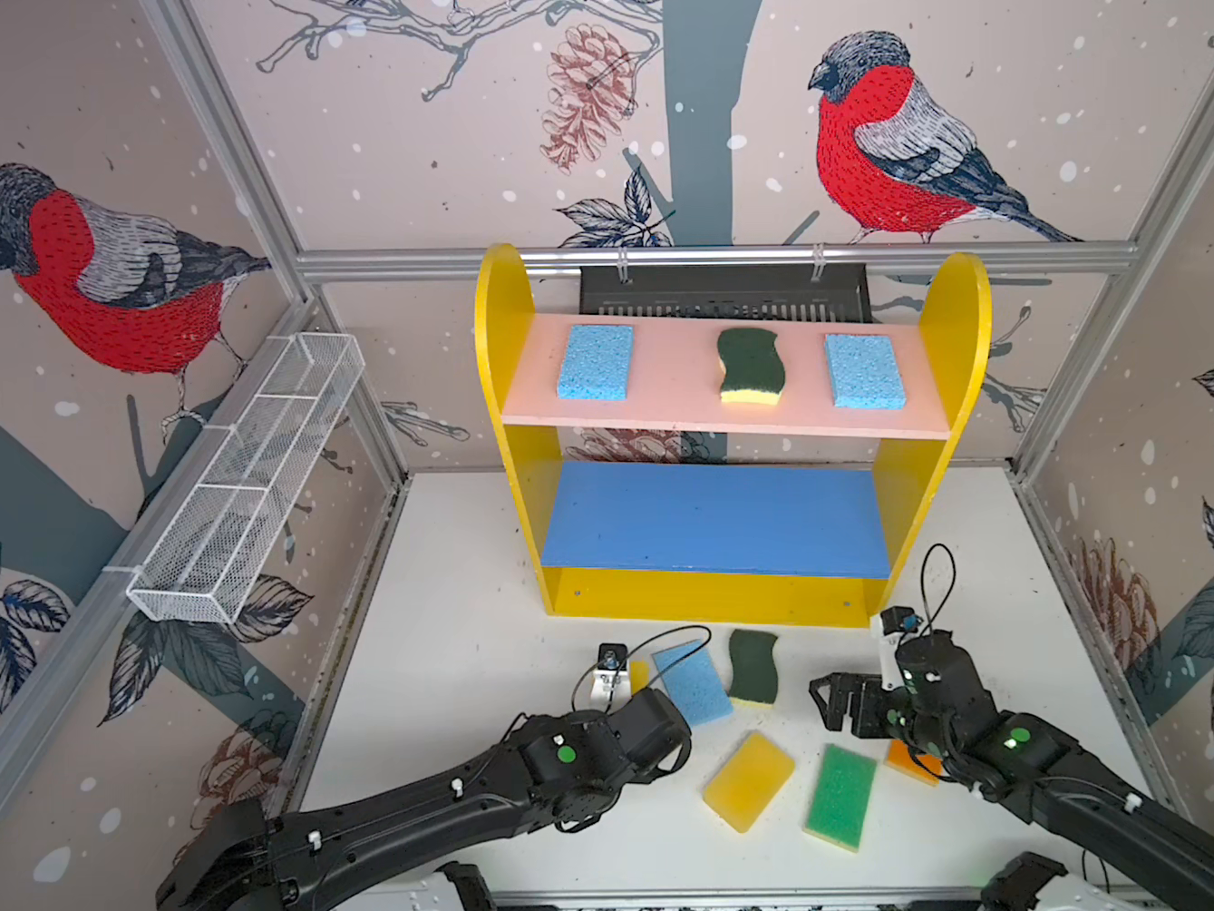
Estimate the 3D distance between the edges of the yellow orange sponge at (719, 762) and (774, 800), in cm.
8.5
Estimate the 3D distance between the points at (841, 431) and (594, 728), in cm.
40.1
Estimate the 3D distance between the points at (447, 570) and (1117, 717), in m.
1.04
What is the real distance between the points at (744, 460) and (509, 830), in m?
0.88
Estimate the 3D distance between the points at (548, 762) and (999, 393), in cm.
101.0
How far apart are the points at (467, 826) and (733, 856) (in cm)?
43.7
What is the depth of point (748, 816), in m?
0.84
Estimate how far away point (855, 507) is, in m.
0.99
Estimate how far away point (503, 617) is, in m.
1.04
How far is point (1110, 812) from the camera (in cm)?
51.4
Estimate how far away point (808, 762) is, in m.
0.88
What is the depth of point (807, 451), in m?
1.26
